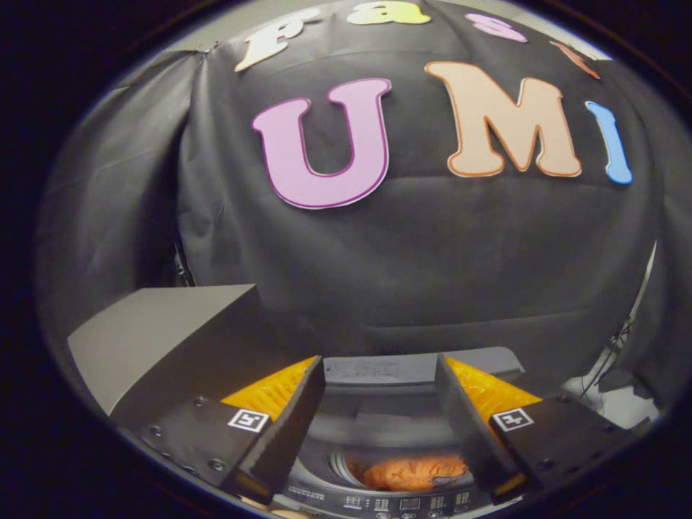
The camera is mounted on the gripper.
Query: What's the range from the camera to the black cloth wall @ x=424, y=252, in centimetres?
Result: Its depth is about 43.6 centimetres.
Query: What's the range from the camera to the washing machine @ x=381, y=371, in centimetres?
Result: Its depth is about 35.5 centimetres.
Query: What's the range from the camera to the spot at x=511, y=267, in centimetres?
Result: Its depth is about 39.6 centimetres.
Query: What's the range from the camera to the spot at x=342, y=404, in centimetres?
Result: Its depth is about 30.1 centimetres.
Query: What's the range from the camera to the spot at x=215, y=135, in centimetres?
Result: Its depth is about 44.8 centimetres.
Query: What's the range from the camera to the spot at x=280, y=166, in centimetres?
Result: Its depth is about 45.0 centimetres.
